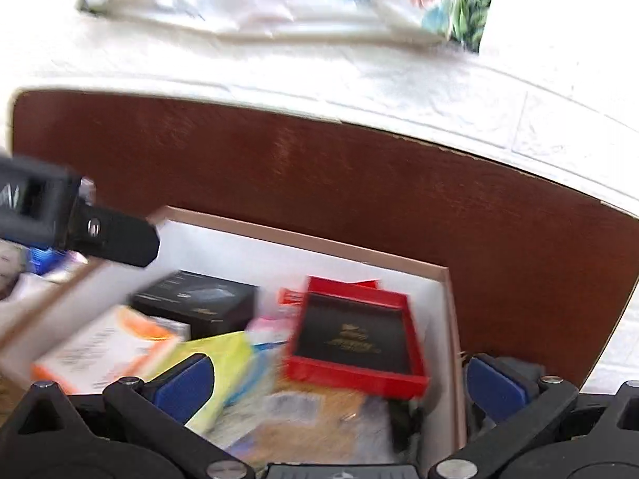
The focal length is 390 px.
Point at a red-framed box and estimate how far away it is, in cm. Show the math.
Location: (357, 342)
Edge pixels: (294, 327), (420, 349)
Size in pixels = sqrt((420 - 294)^2 + (349 - 327)^2) = 128 px
Actual size ≈ 10.1 cm
Depth = focal length * actual size / size in pixels = 390 * 10.1 / 128 = 30.8 cm
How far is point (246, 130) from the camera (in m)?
0.359
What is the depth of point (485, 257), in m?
0.366
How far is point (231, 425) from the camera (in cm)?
23.5
